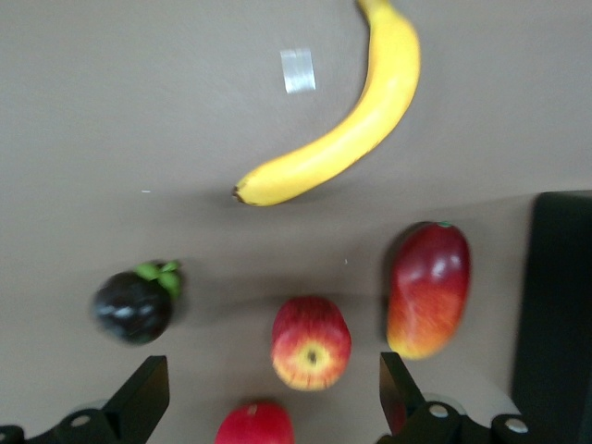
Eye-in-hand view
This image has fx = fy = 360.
A gripper closing on the apple seen at <312, 342> needs an opening of about 6.3 cm.
The direct distance between the apple seen at <312, 342> and the banana seen at <342, 139> works out to 15.5 cm.
